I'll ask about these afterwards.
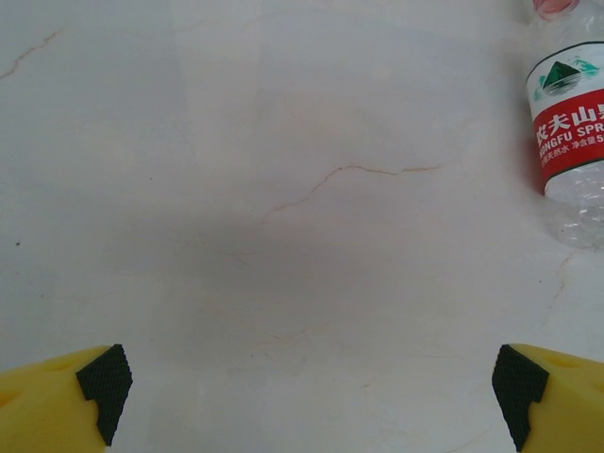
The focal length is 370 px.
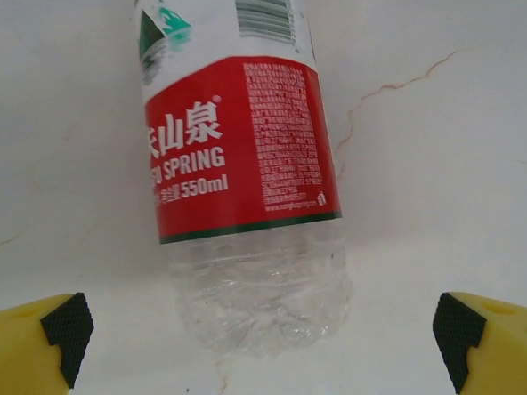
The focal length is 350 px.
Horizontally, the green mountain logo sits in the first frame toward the right.
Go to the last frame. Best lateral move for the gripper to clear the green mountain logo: right.
